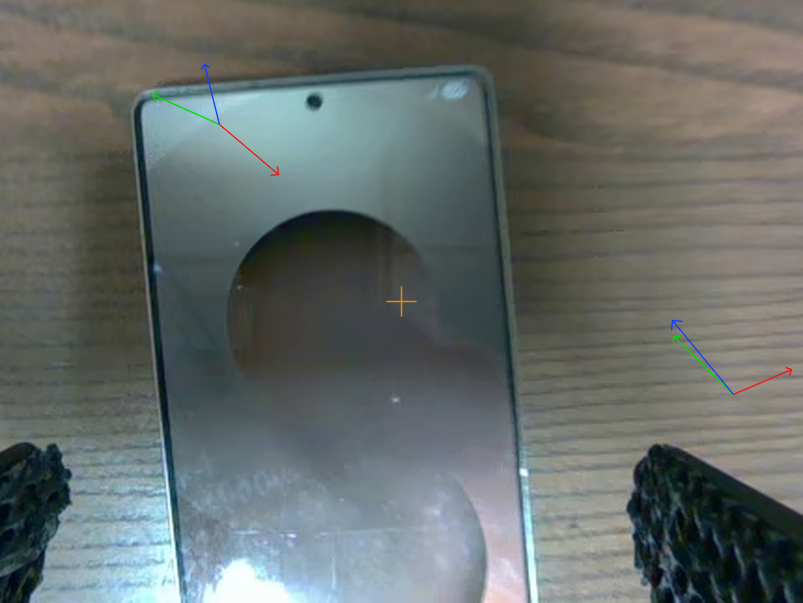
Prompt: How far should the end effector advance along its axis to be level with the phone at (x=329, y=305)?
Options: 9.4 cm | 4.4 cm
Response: 4.4 cm

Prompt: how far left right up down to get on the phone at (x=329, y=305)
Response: Left 0.3 cm, then up 0.7 cm.

